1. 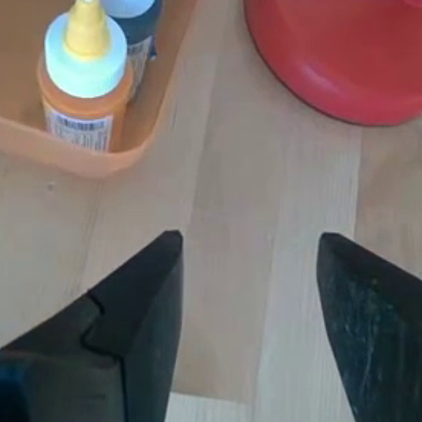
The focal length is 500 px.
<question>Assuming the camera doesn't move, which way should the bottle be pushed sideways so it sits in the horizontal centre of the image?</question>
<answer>Right</answer>
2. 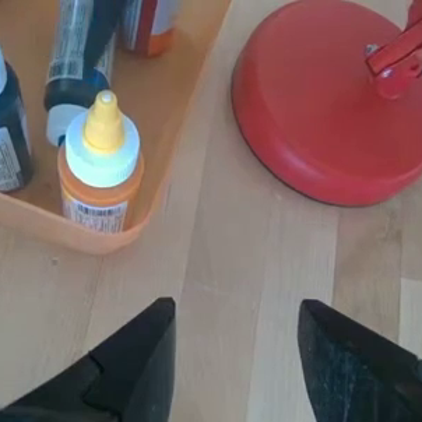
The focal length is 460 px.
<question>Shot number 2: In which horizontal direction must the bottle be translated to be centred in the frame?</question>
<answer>Right</answer>
